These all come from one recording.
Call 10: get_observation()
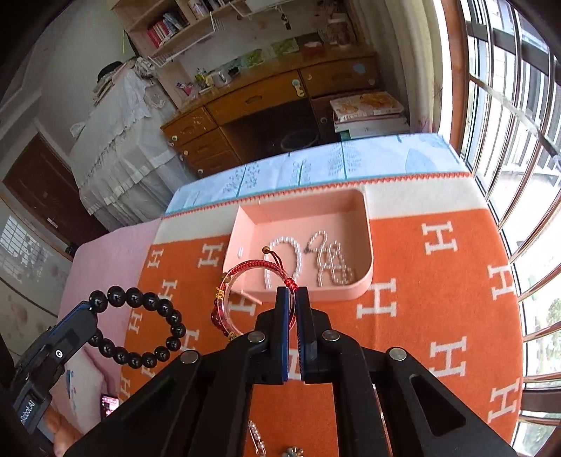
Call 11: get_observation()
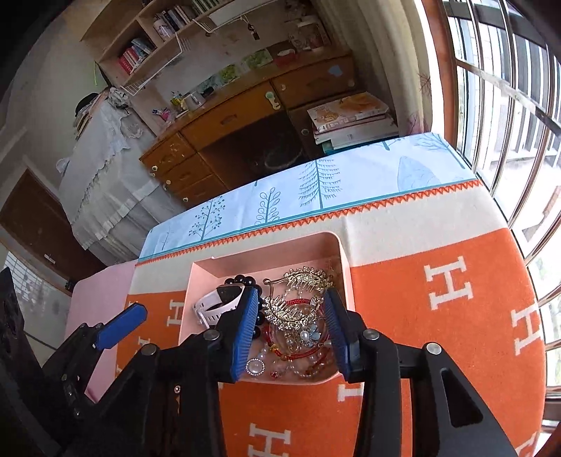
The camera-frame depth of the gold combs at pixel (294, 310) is 20 centimeters.
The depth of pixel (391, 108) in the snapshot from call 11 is 52 centimeters.
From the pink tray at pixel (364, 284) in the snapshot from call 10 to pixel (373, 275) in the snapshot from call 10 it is 4 centimeters.
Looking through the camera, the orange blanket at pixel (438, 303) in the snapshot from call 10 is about 19 centimeters away.
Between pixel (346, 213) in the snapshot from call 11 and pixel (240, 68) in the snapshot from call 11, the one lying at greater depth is pixel (240, 68) in the snapshot from call 11.
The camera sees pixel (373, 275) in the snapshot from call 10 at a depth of 24 centimeters.
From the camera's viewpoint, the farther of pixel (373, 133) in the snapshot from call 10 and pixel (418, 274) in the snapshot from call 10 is pixel (373, 133) in the snapshot from call 10.
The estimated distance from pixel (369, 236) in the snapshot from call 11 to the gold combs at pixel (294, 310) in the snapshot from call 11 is 11 centimeters.
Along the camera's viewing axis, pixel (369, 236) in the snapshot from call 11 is 22 centimeters out.
